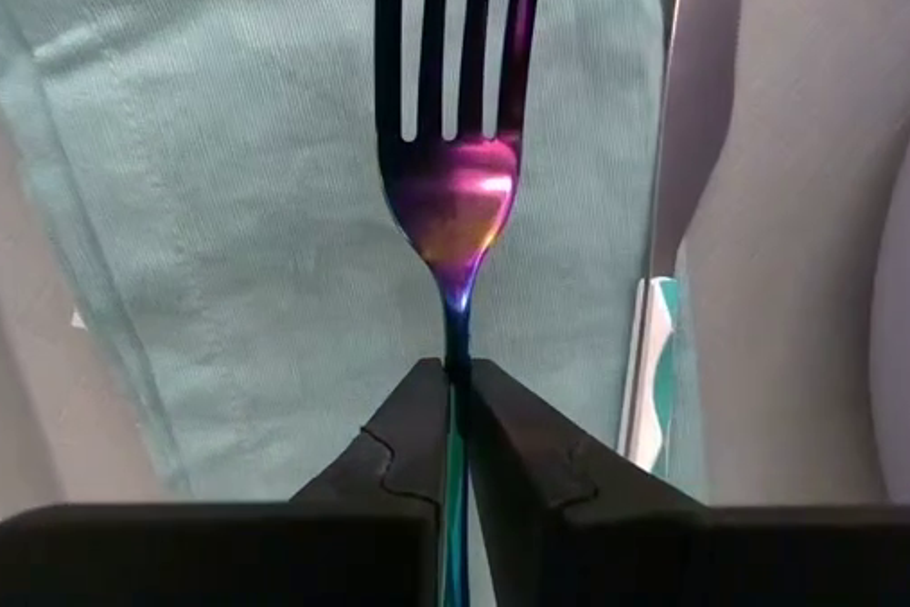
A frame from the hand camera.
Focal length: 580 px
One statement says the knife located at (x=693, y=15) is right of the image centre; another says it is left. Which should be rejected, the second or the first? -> the second
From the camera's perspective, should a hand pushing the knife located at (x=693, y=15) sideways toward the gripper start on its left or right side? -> right
